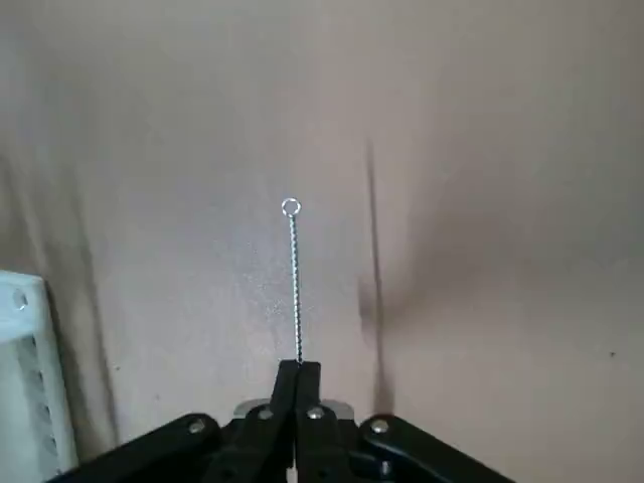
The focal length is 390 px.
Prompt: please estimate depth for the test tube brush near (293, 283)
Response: approximately 187 millimeters

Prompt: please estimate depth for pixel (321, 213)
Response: approximately 177 millimeters

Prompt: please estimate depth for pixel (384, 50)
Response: approximately 152 millimeters

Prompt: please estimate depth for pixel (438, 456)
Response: approximately 90 millimeters

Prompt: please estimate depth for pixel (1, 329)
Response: approximately 253 millimeters

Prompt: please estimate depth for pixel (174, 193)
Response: approximately 203 millimeters

